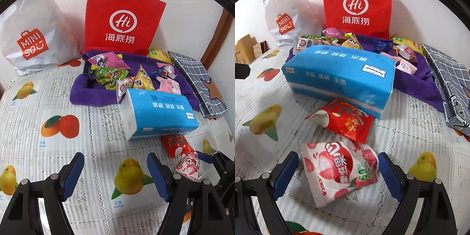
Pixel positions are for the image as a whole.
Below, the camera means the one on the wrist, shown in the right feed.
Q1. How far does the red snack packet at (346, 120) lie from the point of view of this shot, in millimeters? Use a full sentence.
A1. The red snack packet at (346, 120) is at a depth of 113 millimeters.

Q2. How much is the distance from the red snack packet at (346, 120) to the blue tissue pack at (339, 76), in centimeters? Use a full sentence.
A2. Measured in 3D, the distance from the red snack packet at (346, 120) to the blue tissue pack at (339, 76) is 4.8 centimeters.

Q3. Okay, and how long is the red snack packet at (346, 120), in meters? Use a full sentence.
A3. The object referred to as the red snack packet at (346, 120) is roughly 0.060 meters long.

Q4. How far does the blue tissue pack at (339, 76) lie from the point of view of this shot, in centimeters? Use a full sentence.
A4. The distance from the camera to the blue tissue pack at (339, 76) is 11.2 centimeters.

